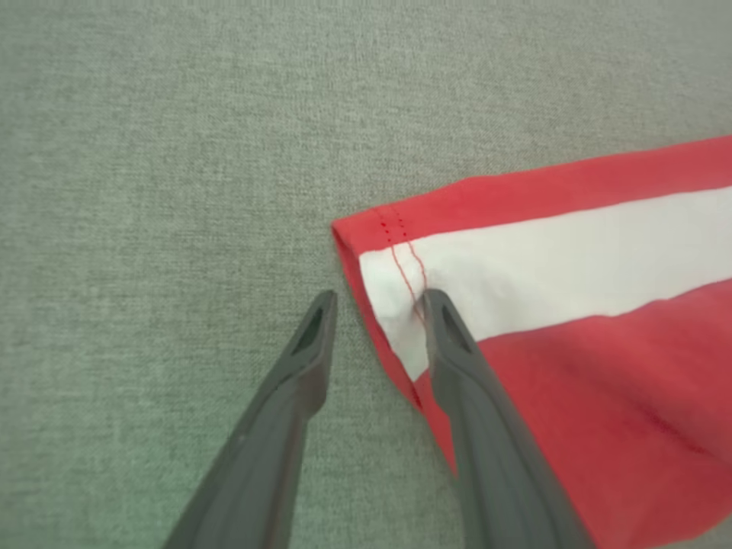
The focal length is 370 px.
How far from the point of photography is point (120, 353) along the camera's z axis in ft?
0.34

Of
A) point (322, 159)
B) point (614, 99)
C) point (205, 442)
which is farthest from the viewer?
point (614, 99)

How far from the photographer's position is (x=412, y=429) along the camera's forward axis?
0.11 meters

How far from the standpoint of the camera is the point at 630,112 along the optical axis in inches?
6.58

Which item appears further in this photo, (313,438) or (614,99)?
(614,99)

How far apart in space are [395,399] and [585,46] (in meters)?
0.19

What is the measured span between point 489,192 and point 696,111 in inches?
5.57

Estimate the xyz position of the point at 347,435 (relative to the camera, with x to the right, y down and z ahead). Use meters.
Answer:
(-0.005, 0.048, 0.108)

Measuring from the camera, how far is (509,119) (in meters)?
0.15

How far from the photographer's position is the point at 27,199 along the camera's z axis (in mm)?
109

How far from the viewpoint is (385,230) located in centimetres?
12.4

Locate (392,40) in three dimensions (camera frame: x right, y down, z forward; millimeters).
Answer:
(11, -95, 152)

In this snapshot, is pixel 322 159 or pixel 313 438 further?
pixel 322 159

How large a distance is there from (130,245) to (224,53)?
3.06 inches

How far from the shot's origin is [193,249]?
113 millimetres

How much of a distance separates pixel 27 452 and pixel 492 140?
179 mm

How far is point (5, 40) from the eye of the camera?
0.12 m

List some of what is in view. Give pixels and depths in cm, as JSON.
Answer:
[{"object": "hem", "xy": [370, 223], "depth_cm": 12.4}]
